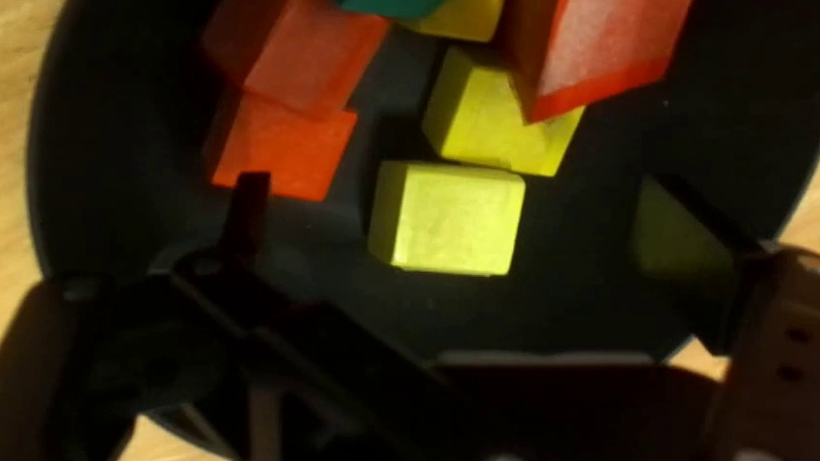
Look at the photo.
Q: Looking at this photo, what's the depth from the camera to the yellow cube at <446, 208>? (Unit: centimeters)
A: 18.7 centimeters
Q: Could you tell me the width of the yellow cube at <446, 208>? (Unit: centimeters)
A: 4.0 centimeters
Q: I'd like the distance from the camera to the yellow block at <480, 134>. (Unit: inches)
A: 7.3 inches
